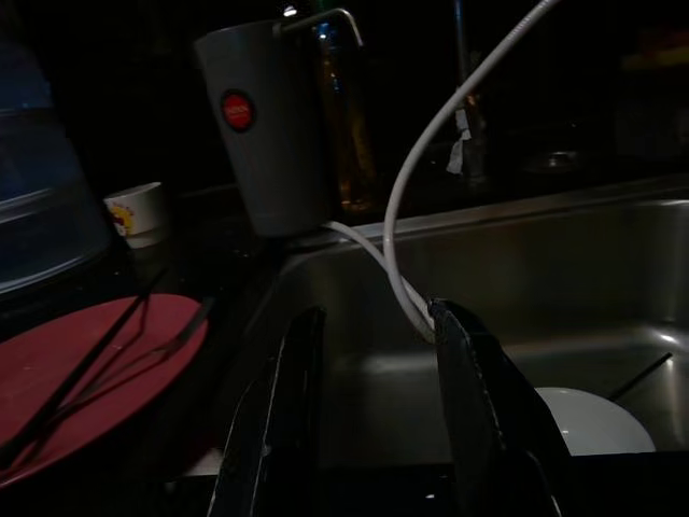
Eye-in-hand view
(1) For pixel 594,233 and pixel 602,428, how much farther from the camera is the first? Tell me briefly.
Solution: 108 mm farther.
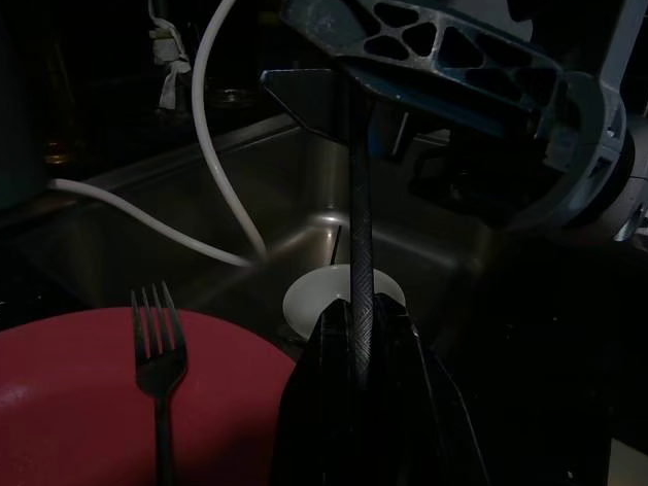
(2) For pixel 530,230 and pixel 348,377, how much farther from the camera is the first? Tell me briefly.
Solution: 76 mm farther.
